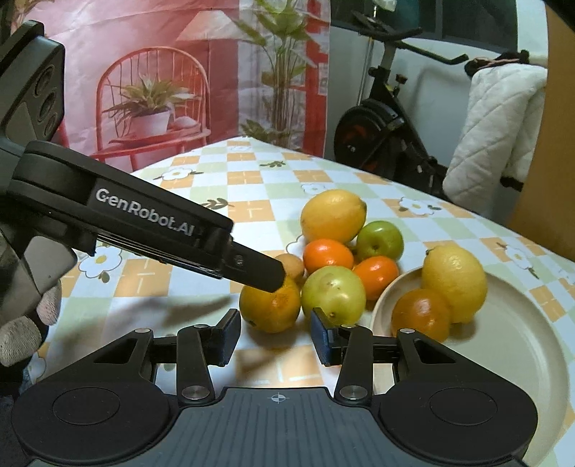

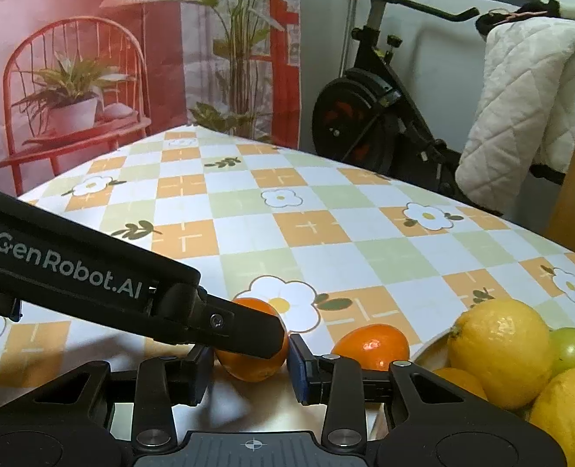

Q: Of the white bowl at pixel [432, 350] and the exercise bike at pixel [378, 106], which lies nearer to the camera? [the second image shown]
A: white bowl
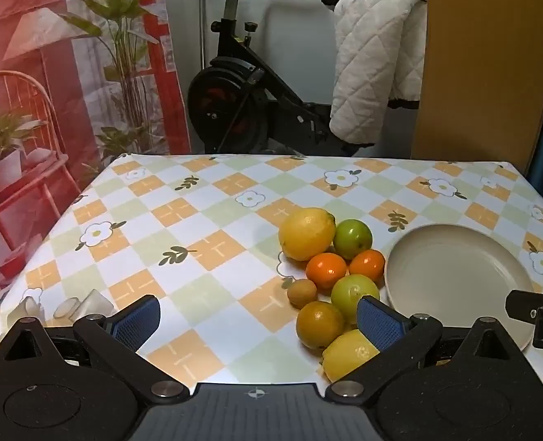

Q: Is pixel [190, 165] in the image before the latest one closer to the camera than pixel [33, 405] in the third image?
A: No.
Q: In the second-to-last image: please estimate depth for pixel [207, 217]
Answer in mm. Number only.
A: 293
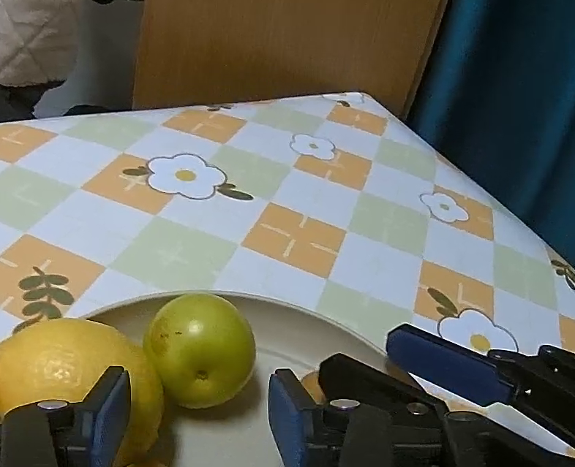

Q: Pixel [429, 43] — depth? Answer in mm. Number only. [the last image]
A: 571
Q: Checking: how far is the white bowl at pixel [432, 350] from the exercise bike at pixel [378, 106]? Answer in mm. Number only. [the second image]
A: 1047
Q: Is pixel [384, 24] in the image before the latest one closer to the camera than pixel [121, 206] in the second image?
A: No.
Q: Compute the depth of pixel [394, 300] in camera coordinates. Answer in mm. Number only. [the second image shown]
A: 216
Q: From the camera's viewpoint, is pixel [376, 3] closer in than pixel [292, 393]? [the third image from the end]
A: No.
